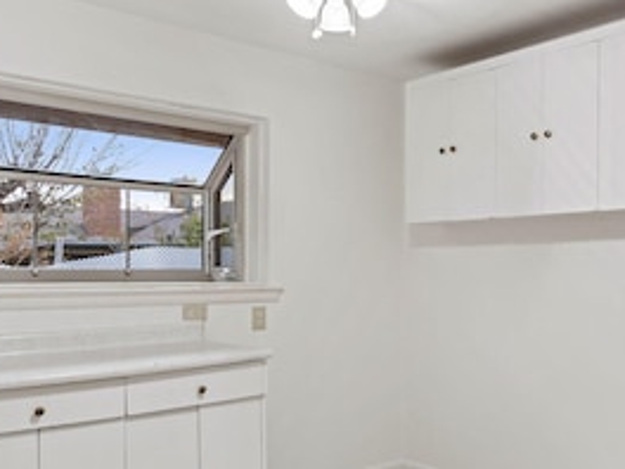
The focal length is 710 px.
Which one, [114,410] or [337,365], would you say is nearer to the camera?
[114,410]

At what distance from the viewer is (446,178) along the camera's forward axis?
12.1 ft

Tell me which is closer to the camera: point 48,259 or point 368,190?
point 48,259

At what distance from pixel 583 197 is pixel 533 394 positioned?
1105mm

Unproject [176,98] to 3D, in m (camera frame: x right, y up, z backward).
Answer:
(-0.62, 0.64, -3.55)

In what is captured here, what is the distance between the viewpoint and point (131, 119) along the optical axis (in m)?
3.61

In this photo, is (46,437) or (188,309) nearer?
(46,437)

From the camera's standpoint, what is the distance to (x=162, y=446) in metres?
2.80

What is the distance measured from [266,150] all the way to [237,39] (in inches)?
22.3

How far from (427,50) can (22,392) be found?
8.23ft

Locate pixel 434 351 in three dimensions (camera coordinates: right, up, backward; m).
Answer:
(0.73, -0.70, -4.11)

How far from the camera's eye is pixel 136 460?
2740 millimetres

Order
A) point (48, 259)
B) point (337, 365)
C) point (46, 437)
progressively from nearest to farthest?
1. point (46, 437)
2. point (48, 259)
3. point (337, 365)

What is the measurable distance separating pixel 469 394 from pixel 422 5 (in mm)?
2073

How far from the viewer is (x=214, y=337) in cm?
361

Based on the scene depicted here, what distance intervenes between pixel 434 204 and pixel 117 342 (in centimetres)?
170

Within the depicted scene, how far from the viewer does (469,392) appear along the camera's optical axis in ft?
12.7

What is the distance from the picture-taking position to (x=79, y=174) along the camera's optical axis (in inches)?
137

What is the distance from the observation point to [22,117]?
3.35m

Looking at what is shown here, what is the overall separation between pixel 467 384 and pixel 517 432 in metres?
0.42

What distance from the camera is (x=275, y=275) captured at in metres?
3.81

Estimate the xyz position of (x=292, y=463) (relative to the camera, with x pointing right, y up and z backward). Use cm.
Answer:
(-9, -124, -383)

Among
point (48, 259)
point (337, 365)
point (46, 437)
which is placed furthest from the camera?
point (337, 365)
